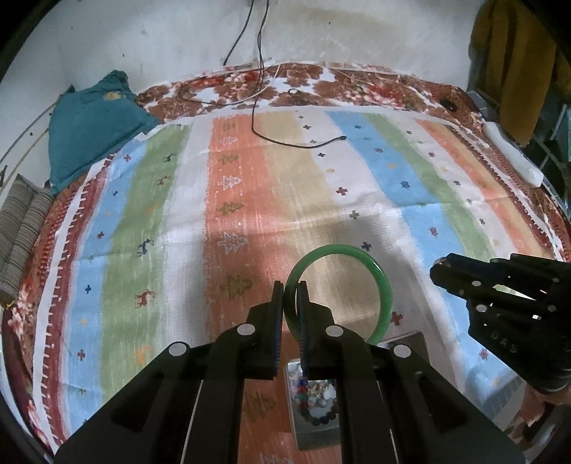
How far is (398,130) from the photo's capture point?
21.24 inches

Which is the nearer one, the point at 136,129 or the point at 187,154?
the point at 187,154

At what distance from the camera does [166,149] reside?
1.446ft

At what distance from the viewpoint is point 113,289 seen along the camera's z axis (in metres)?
0.247

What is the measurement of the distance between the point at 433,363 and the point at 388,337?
0.079 m

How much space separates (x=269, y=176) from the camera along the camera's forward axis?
0.387m

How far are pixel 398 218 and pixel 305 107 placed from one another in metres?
0.444

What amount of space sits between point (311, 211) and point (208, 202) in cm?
17.0

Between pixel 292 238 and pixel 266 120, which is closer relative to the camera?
pixel 292 238

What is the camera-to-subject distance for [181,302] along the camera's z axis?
24.8cm

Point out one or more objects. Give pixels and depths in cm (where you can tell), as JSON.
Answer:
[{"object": "green bangle", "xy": [382, 282]}, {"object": "striped rug", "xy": [143, 214], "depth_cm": 32.6}, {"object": "yellow cloth", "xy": [513, 61]}]

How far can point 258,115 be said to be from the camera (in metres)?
0.528

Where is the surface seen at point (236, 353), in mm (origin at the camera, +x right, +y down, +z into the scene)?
(-18, 40, 66)

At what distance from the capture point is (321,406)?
18.3cm

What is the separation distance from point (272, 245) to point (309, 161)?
0.205 m

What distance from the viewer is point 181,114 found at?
0.555 m

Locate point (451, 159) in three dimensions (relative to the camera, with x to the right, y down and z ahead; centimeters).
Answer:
(47.0, -22.0, 48.0)
